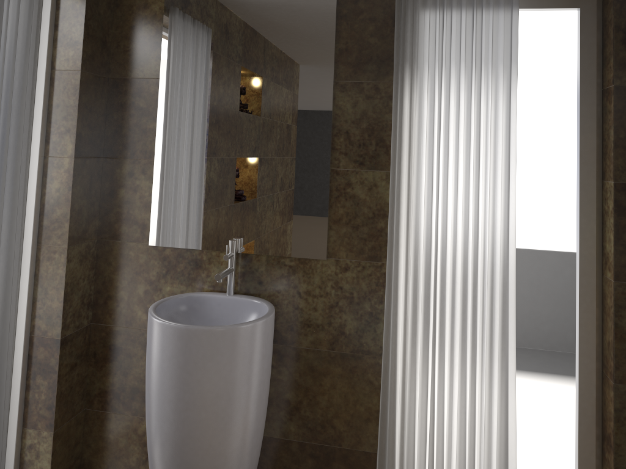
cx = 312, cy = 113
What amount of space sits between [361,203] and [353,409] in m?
0.79

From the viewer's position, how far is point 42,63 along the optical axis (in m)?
2.17

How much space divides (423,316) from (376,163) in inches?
23.5

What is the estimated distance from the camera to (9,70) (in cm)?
174

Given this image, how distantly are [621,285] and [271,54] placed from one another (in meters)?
1.58

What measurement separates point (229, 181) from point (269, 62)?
52 cm

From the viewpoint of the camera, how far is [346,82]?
2.15 m

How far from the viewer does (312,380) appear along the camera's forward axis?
6.84 feet

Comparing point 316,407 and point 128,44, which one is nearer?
point 316,407

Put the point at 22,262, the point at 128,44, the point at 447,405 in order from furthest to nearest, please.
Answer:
1. the point at 128,44
2. the point at 22,262
3. the point at 447,405

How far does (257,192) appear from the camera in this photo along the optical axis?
218cm

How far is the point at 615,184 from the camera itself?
193cm

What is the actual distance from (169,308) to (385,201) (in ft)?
3.07

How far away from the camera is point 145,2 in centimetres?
236

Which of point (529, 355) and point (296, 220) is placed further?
point (529, 355)

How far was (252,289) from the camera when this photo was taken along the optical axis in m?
2.16

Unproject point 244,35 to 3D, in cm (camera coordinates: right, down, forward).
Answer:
(-29, -33, 225)

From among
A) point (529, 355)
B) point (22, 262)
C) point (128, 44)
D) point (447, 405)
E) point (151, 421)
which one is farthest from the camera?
point (529, 355)

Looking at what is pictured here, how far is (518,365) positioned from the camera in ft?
12.9

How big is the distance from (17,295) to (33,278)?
0.09 m

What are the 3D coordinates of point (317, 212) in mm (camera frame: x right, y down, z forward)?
(18, 401, 2124)

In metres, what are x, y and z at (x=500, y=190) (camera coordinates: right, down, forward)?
(0.71, 0.29, 2.00)
